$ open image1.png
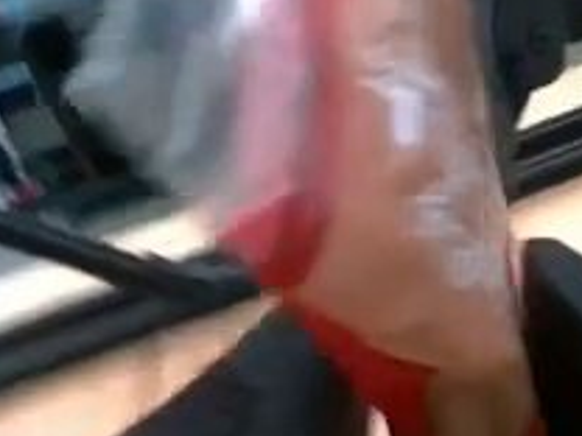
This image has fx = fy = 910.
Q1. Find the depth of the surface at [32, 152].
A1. 2.879m

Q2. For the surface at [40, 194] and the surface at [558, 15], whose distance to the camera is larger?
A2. The surface at [40, 194]

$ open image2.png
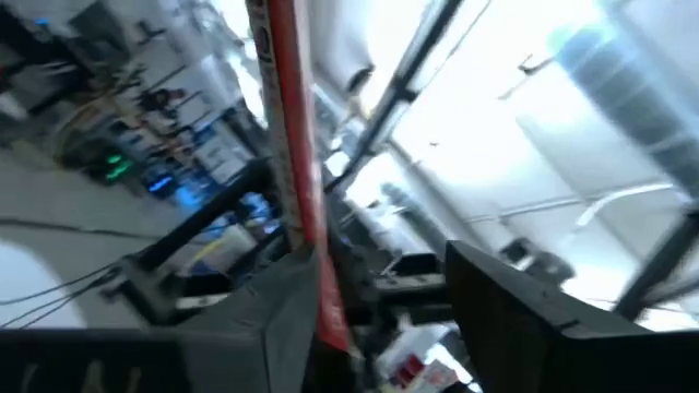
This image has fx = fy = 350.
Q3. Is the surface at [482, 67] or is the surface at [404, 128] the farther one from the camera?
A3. The surface at [404, 128]

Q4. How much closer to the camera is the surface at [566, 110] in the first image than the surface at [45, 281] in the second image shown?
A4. 0.338m

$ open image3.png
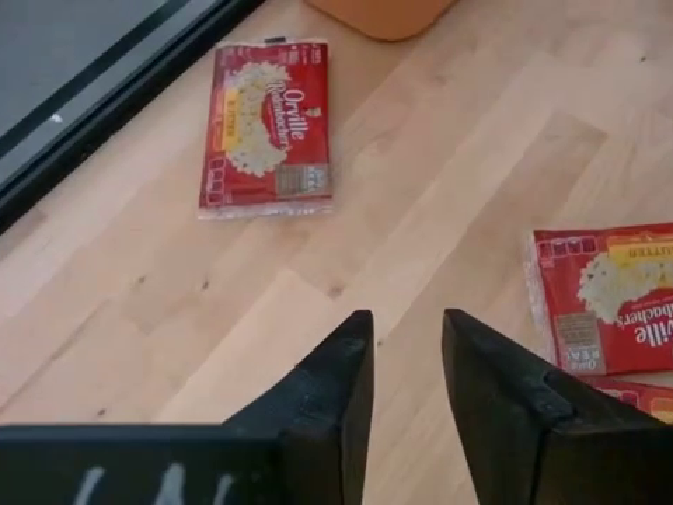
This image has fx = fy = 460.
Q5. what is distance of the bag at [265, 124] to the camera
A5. 0.381m

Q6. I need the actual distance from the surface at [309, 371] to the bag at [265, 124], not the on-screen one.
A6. 0.336m

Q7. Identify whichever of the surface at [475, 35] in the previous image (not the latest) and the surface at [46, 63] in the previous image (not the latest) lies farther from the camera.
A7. The surface at [46, 63] in the previous image (not the latest)

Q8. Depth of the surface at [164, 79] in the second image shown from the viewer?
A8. 4.278m

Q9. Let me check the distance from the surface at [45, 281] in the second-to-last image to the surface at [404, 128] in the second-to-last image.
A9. 2.893m

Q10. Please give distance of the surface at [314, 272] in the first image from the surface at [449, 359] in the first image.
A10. 0.016m

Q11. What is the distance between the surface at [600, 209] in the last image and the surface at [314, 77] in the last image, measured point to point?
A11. 0.259m

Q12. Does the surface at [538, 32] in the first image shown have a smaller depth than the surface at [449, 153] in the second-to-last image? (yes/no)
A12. Yes

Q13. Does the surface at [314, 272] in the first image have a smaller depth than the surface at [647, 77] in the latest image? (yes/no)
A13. Yes

